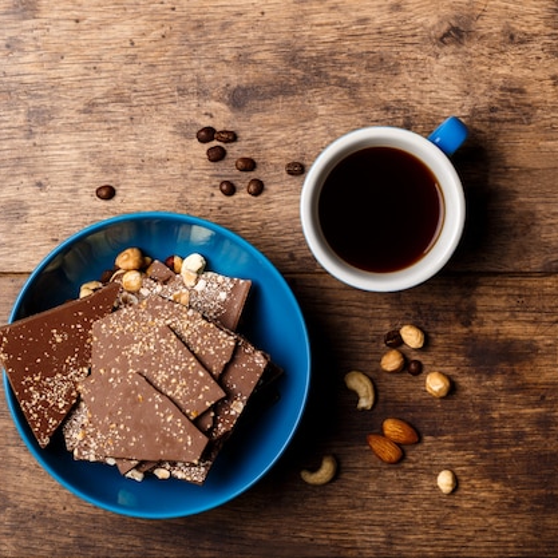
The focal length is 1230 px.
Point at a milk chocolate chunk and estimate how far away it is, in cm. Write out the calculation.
Pixel: (51, 357)
Endpoints: (24, 416), (109, 285)
Apparent size = √((109 - 24)² + (416 - 285)²) = 156 px
Real size ≈ 8.6 cm
Depth = focal length · real size / apparent size = 1230 · 8.6 / 156 = 67.8 cm
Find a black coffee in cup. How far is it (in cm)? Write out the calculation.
Pixel: (380, 209)
Endpoints: (335, 166), (426, 253)
Apparent size = √((426 - 335)² + (253 - 166)²) = 126 px
Real size ≈ 7.0 cm
Depth = focal length · real size / apparent size = 1230 · 7.0 / 126 = 68.3 cm
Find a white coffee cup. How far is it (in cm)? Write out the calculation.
Pixel: (446, 190)
Endpoints: (329, 272), (460, 122)
Apparent size = √((460 - 329)² + (272 - 122)²) = 199 px
Real size ≈ 10.8 cm
Depth = focal length · real size / apparent size = 1230 · 10.8 / 199 = 66.8 cm
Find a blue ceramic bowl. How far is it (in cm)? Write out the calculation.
Pixel: (258, 328)
Endpoints: (151, 213), (205, 510)
Apparent size = √((205 - 151)² + (510 - 213)²) = 302 px
Real size ≈ 17.0 cm
Depth = focal length · real size / apparent size = 1230 · 17.0 / 302 = 69.2 cm
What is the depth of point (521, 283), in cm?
70.5
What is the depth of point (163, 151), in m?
0.715
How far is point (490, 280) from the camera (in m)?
0.706
